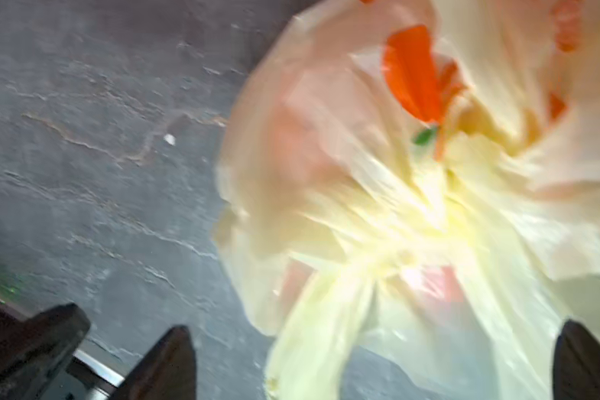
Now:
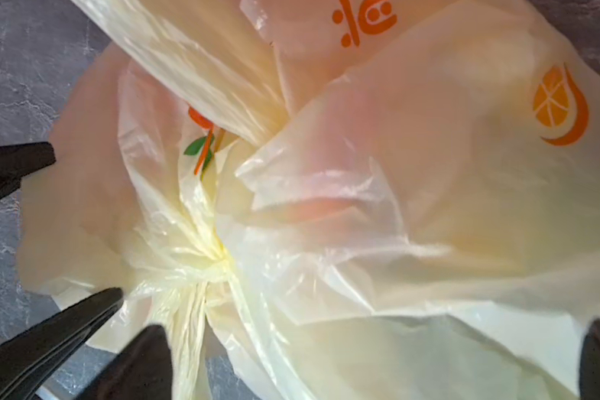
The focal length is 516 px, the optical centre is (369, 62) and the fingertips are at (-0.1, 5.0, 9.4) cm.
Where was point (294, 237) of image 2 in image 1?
[567, 210]
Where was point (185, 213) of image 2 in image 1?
[418, 192]
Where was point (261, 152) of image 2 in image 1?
[539, 144]
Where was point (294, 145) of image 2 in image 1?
[567, 139]
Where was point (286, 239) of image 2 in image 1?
[560, 212]
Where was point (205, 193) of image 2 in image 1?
[445, 176]
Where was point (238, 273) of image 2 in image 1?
[483, 241]
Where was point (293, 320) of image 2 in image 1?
[549, 275]
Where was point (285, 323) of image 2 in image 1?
[543, 277]
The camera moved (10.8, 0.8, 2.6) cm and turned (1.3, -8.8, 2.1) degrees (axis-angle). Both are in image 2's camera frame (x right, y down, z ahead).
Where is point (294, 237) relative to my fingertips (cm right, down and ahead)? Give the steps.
Same point in image 1: (567, 210)
Lens distortion: small
Corrected for the turn = (567, 210) rotated by (-1.3, 8.8, -2.1) degrees = (672, 225)
Parallax in x = 672 − 294 = 378 px
Pixels from centre = 672 − 369 = 303 px
Depth = (focal length × move right − pixels from centre × move ahead) / parallax = (516 × 10.8 − 303 × 2.6) / 378 = (5572.8 − 787.8) / 378 = 4785 / 378 = 12.7 cm
Right of the camera ≈ -1.8 cm
Down from the camera ≈ 4.0 cm
From the fingertips = (right, down, depth) − fingertips = (-1.8, 4.0, 12.7) − (-0.1, 5.0, 9.4) = (-1.7, -1.0, 3.3) cm
Between the fingers? no
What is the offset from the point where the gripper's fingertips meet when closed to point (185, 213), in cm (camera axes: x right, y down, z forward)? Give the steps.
Same point in image 1: (418, 192)
Lens distortion: small
Corrected for the turn = (418, 192) rotated by (-1.3, 8.8, -2.1) degrees = (506, 205)
Parallax in x = 506 − 185 = 321 px
Pixels from centre = 506 − 369 = 137 px
Depth = (focal length × move right − pixels from centre × move ahead) / parallax = (516 × 10.8 − 137 × 2.6) / 321 = (5572.8 − 356.2) / 321 = 5216.6 / 321 = 16.3 cm
Right of the camera ≈ -5.8 cm
Down from the camera ≈ 4.4 cm
From the fingertips = (right, down, depth) − fingertips = (-5.8, 4.4, 16.3) − (-0.1, 5.0, 9.4) = (-5.7, -0.6, 6.9) cm
Between the fingers? no
